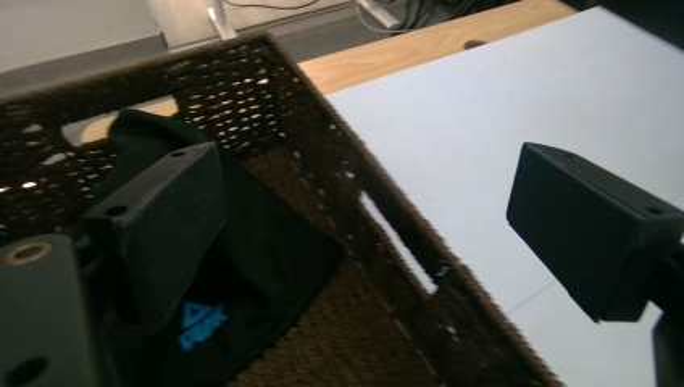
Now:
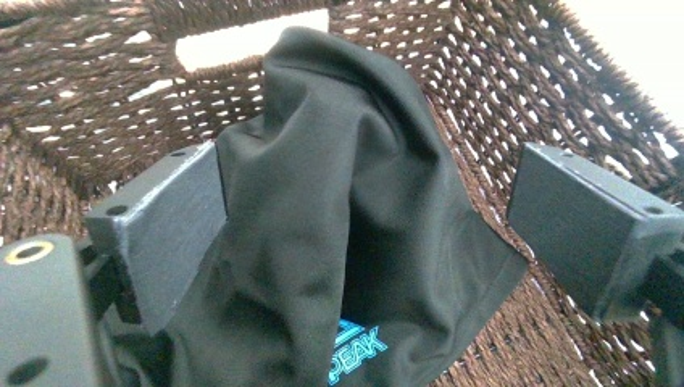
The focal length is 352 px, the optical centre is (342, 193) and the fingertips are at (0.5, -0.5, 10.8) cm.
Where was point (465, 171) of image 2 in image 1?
[307, 193]
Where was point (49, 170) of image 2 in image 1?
out of view
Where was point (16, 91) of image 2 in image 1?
out of view
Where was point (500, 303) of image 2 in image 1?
[329, 281]
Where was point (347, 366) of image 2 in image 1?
[200, 337]
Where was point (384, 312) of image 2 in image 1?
[228, 292]
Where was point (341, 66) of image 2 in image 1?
[151, 128]
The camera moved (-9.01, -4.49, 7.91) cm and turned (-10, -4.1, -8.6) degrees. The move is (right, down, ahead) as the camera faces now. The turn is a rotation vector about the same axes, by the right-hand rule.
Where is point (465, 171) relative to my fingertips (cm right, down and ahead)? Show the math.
In image 1: (307, 193)
Lens distortion: small
Corrected for the turn = (307, 193) rotated by (10, 4.1, 8.6) degrees = (337, 128)
Disparity in x = 337 − 465 = -128 px
Pixels from centre = 337 − 342 = -5 px
Depth = (focal length × move right − pixels from centre × move ahead) ÷ disparity = (352 × (-9.01) − (-5) × 7.91) ÷ (-128) = (-3171.52 − (-39.55)) ÷ (-128) = -3131.97 ÷ (-128) = 24.5 cm
Right of the camera = (x − centre x) × depth ÷ focal length = (465 − 342) × 24.5 ÷ 352 = 8.6 cm
Down from the camera = (y − centre y) × depth ÷ focal length = (171 − 193) × 24.5 ÷ 352 = -1.5 cm
From the fingertips = (right, down, depth) − fingertips = (8.6, -1.5, 24.5) − (0.5, -0.5, 10.8) = (8.1, -1.0, 13.7) cm
Between the fingers? no
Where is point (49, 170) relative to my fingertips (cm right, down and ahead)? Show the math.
In image 1: out of view, so can't triangulate
Depth by eye ≈ 18.8 cm
Right of the camera ≈ -15.9 cm
Down from the camera ≈ -1.3 cm
From the fingertips = (right, down, depth) − fingertips = (-15.9, -1.3, 18.8) − (0.5, -0.5, 10.8) = (-16.4, -0.8, 8.0) cm
Between the fingers? no
